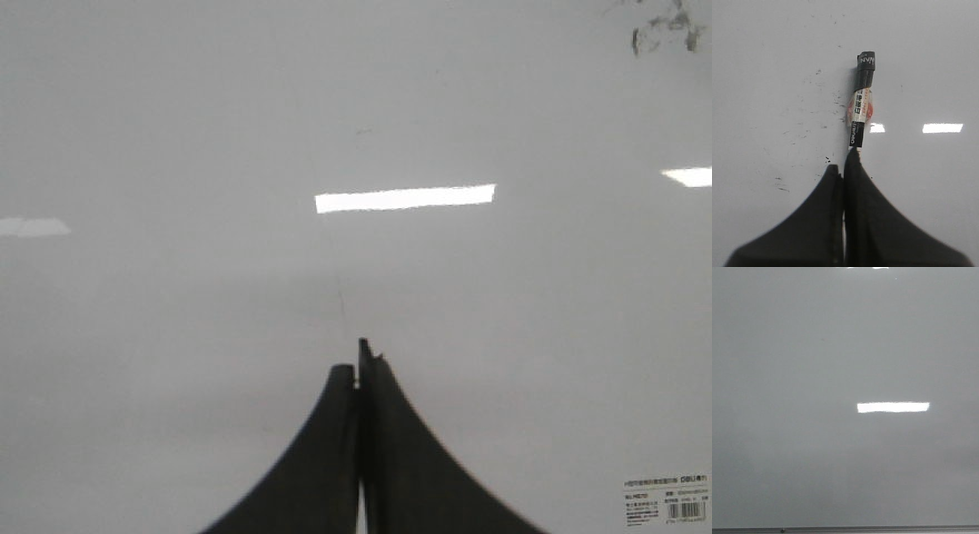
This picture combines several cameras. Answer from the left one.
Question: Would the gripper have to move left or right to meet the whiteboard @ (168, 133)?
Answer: left

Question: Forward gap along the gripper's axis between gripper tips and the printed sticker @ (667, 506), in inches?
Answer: around 5.8 in

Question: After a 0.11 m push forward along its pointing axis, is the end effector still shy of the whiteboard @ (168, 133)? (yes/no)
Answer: yes

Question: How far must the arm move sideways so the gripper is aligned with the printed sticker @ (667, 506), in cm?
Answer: 17.6 cm right

